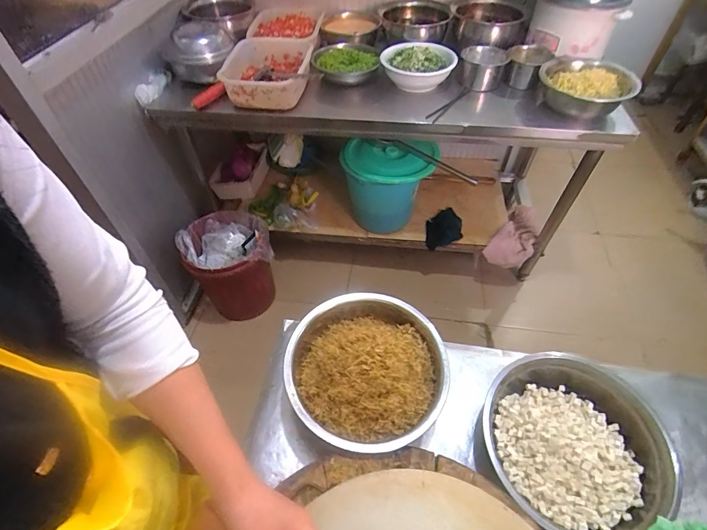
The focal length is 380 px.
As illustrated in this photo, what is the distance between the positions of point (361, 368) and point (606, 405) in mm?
391

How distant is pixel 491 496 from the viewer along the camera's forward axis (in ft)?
1.446

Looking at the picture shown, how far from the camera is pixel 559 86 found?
124.2cm

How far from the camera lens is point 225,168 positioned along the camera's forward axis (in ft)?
5.289

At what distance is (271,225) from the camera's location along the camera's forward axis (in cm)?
162.4

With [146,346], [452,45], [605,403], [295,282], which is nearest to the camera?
[146,346]

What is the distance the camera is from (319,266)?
1.855 meters

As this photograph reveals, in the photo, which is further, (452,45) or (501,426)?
(452,45)

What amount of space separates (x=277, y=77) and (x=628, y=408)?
3.840 feet

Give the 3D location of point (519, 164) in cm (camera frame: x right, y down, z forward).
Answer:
(87.4, -52.8, 200.1)

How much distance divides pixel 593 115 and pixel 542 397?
99.0cm

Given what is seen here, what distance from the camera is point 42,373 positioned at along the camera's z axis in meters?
0.234

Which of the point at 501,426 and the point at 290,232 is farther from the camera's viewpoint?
the point at 290,232

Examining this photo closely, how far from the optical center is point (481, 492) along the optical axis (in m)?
0.443

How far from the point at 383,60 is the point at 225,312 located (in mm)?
1133

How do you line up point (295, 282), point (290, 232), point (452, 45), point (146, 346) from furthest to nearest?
1. point (295, 282)
2. point (290, 232)
3. point (452, 45)
4. point (146, 346)

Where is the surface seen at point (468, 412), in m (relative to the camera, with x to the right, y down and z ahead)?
(0.182, 0.233, 0.601)

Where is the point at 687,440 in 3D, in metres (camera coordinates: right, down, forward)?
(0.522, 0.275, 0.594)

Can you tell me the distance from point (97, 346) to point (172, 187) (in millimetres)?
1215

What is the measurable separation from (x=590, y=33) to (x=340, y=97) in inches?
39.51

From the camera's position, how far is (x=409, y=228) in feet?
5.413

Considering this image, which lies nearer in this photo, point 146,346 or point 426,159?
point 146,346

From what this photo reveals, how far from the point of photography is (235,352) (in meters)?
1.600
